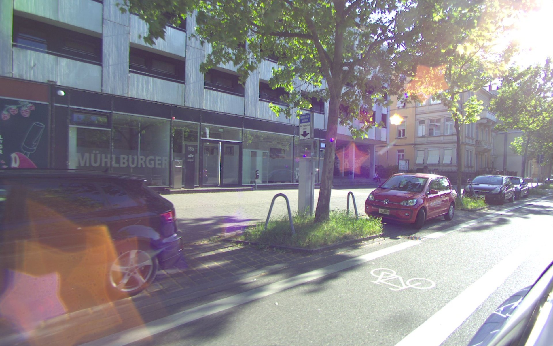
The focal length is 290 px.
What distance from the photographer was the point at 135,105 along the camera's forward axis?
12226 millimetres

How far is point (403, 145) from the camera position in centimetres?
4165

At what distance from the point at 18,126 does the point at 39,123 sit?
0.59 meters

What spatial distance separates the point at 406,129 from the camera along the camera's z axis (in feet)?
135

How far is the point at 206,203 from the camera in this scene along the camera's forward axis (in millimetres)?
10518

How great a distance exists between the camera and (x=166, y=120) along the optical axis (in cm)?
1354

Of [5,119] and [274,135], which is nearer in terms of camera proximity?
[5,119]

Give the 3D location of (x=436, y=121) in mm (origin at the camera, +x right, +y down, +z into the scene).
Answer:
(23039, -6475, 40279)

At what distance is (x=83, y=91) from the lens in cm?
1100

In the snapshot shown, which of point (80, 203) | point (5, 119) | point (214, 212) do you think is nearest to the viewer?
point (80, 203)

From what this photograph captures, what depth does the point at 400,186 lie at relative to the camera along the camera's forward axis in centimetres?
982

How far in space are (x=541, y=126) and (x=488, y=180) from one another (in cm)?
1203

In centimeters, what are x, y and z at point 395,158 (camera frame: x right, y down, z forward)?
(1825, -155, 4260)

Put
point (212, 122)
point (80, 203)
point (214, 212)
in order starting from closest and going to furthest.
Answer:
point (80, 203)
point (214, 212)
point (212, 122)

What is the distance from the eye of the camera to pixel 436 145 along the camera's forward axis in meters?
38.5

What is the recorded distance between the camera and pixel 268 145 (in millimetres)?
22039

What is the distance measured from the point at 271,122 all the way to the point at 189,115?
5.18m

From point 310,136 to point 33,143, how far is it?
972 cm

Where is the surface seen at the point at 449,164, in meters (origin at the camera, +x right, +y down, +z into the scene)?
(23.01, -0.71, 37.30)

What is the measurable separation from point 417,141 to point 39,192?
43517 mm

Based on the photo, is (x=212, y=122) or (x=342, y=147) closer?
(x=212, y=122)

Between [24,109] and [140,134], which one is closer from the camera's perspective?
[24,109]

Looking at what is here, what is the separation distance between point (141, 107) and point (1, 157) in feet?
16.2
